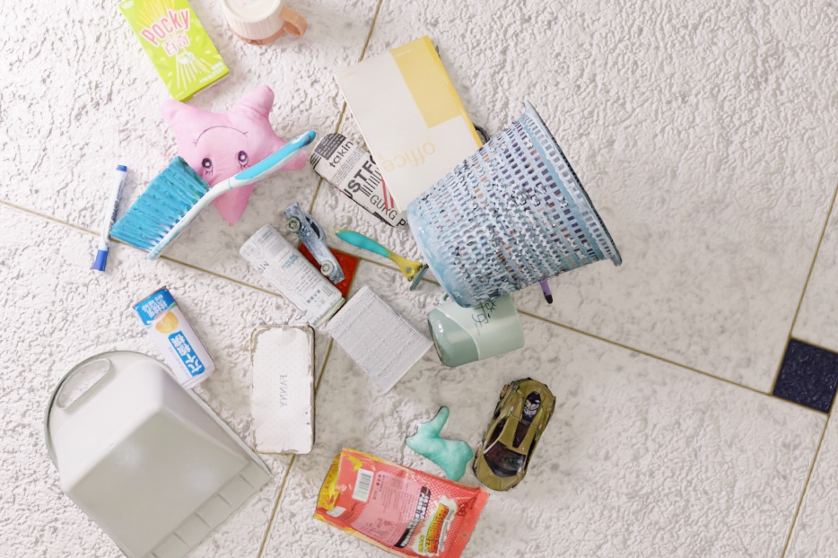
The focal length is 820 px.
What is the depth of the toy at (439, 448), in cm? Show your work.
Edges: (418, 424), (468, 463)
True span parallel to the image plane ≈ 8.4 cm
Span in pixels = √((468 − 418)² + (463 − 424)²) = 63 px
Depth = focal length × true span / span in pixels = 820 × 8.4 / 63 = 109.3 cm
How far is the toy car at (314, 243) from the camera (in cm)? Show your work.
Edges: (288, 206), (342, 280)
True span parallel to the image plane ≈ 12.0 cm
Span in pixels = √((342 − 288)² + (280 − 206)²) = 92 px
Depth = focal length × true span / span in pixels = 820 × 12.0 / 92 = 107.0 cm
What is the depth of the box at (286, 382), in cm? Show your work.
Edges: (282, 326), (282, 453)
True span parallel to the image plane ≈ 16.8 cm
Span in pixels = 453 − 326 = 127 px
Depth = focal length × true span / span in pixels = 820 × 16.8 / 127 = 108.5 cm
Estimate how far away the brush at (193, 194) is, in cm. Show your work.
Edges: (142, 250), (312, 130)
True span parallel to the image plane ≈ 25.9 cm
Span in pixels = √((312 − 142)² + (250 − 130)²) = 208 px
Depth = focal length × true span / span in pixels = 820 × 25.9 / 208 = 102.1 cm
